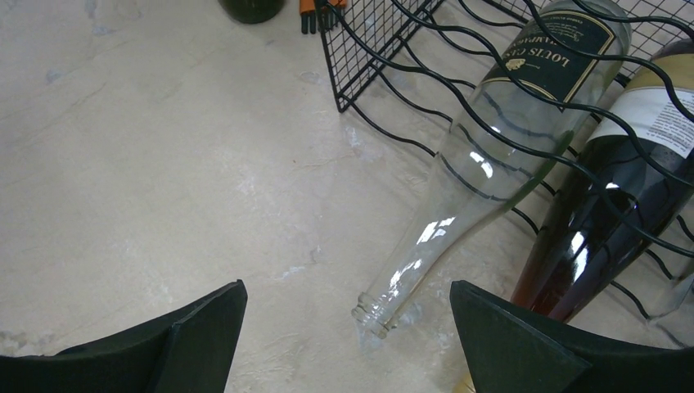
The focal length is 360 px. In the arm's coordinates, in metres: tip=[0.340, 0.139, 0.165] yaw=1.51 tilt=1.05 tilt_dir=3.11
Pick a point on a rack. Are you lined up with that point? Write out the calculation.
Rack: at (379, 24)
Spot straight below the gripper: (356, 299)
Gap right in the picture ≈ 0.025 m
Gap up in the picture ≈ 0.279 m
Picture right, in the arm's axes = (cos(yaw), sin(yaw)) = (cos(1.51), sin(1.51)) = (0.061, 0.998)
Picture up, in the arm's axes = (-sin(yaw), cos(yaw)) = (-0.998, 0.061)
Move = gap right × picture right + gap up × picture up = 0.025 × (0.061, 0.998) + 0.279 × (-0.998, 0.061) = (-0.277, 0.042) m
New position = tip + move = (0.340, 0.139) + (-0.277, 0.042) = (0.063, 0.181) m
Distance to move = √((-0.277)² + 0.042²) = 0.280 m
Lined up (within 0.02 m)? 0.280 ≥ 0.02, so no
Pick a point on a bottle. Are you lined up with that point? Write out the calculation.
Bottle: at (483, 175)
Spot straight below the gripper: (356, 299)
Gap right in the picture ≈ 0.089 m
Gap up in the picture ≈ 0.082 m
Picture right, in the arm's axes = (cos(yaw), sin(yaw)) = (cos(1.51), sin(1.51)) = (0.061, 0.998)
Picture up, in the arm's axes = (-sin(yaw), cos(yaw)) = (-0.998, 0.061)
Move = gap right × picture right + gap up × picture up = 0.089 × (0.061, 0.998) + 0.082 × (-0.998, 0.061) = (-0.076, 0.094) m
New position = tip + move = (0.340, 0.139) + (-0.076, 0.094) = (0.264, 0.233) m
Distance to move = √((-0.076)² + 0.094²) = 0.121 m
Lined up (within 0.02 m)? 0.121 ≥ 0.02, so no
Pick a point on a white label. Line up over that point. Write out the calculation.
White label: at (644, 106)
Spot straight below the gripper: (356, 299)
Gap right in the picture ≈ 0.207 m
Gap up in the picture ≈ 0.128 m
Picture right, in the arm's axes = (cos(yaw), sin(yaw)) = (cos(1.51), sin(1.51)) = (0.061, 0.998)
Picture up, in the arm's axes = (-sin(yaw), cos(yaw)) = (-0.998, 0.061)
Move = gap right × picture right + gap up × picture up = 0.207 × (0.061, 0.998) + 0.128 × (-0.998, 0.061) = (-0.115, 0.214) m
New position = tip + move = (0.340, 0.139) + (-0.115, 0.214) = (0.225, 0.353) m
Distance to move = √((-0.115)² + 0.214²) = 0.243 m
Lined up already (within 0.02 m)? 0.243 ≥ 0.02, so no
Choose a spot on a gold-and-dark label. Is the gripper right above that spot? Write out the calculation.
Gold-and-dark label: at (552, 70)
Spot straight below the gripper: (356, 299)
Gap right in the picture ≈ 0.139 m
Gap up in the picture ≈ 0.150 m
Picture right, in the arm's axes = (cos(yaw), sin(yaw)) = (cos(1.51), sin(1.51)) = (0.061, 0.998)
Picture up, in the arm's axes = (-sin(yaw), cos(yaw)) = (-0.998, 0.061)
Move = gap right × picture right + gap up × picture up = 0.139 × (0.061, 0.998) + 0.150 × (-0.998, 0.061) = (-0.141, 0.148) m
New position = tip + move = (0.340, 0.139) + (-0.141, 0.148) = (0.199, 0.287) m
Distance to move = √((-0.141)² + 0.148²) = 0.204 m
Lined up (within 0.02 m)? 0.204 ≥ 0.02, so no
